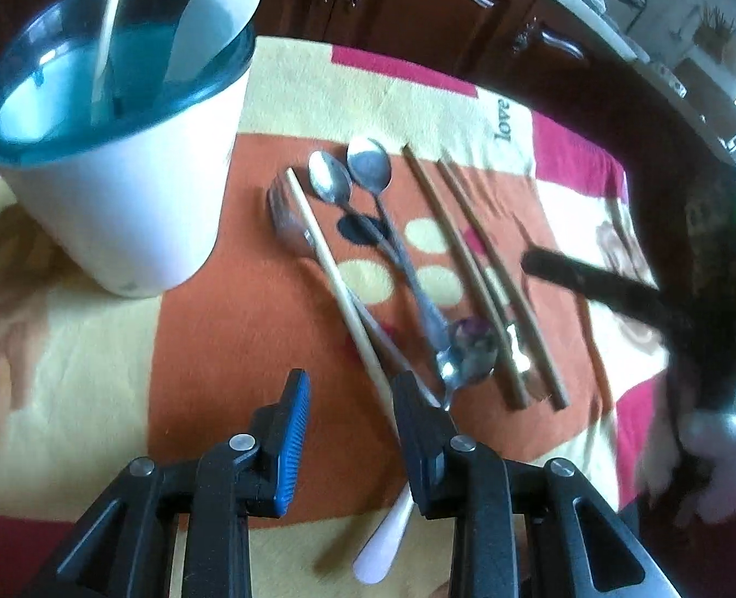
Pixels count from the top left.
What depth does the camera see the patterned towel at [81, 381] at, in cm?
12.2cm
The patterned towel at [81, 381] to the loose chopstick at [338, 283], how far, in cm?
15.4cm
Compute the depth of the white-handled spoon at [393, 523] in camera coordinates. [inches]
5.3in
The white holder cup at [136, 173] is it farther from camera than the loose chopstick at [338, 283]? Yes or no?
no
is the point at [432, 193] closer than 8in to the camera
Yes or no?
no
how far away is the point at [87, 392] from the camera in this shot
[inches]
4.8in
